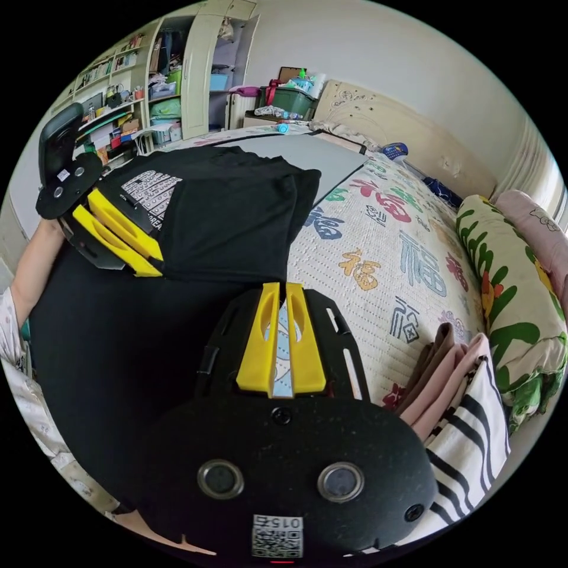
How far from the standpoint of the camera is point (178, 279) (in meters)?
0.157

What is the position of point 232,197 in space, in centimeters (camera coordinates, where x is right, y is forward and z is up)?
(-8.2, 23.4, 14.3)

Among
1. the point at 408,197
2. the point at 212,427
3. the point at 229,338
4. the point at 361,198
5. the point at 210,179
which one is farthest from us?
the point at 408,197

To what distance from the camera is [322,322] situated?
0.085 metres

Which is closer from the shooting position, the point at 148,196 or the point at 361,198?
the point at 148,196

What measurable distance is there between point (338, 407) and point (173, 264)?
0.194 metres

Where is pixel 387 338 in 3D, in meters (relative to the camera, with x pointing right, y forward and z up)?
(0.118, 0.167, -0.058)

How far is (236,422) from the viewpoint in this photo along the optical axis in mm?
41

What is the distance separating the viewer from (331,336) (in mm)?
77

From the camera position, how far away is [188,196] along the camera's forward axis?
0.705 ft

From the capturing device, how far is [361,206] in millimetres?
307

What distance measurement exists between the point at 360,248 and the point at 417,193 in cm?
74.2

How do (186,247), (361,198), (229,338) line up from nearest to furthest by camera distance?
1. (229,338)
2. (186,247)
3. (361,198)

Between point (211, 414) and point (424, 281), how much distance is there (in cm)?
33.3

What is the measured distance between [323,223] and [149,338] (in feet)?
0.887

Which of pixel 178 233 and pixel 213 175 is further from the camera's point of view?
pixel 213 175

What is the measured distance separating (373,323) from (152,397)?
23.7 cm

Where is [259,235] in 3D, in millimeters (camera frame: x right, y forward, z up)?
(-32, 201, 65)

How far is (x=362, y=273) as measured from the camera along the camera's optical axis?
208 mm

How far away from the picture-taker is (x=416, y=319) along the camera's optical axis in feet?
0.609

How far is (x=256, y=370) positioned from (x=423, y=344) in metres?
0.227

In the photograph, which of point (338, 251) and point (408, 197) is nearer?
point (338, 251)

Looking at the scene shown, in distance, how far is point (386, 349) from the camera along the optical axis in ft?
0.526
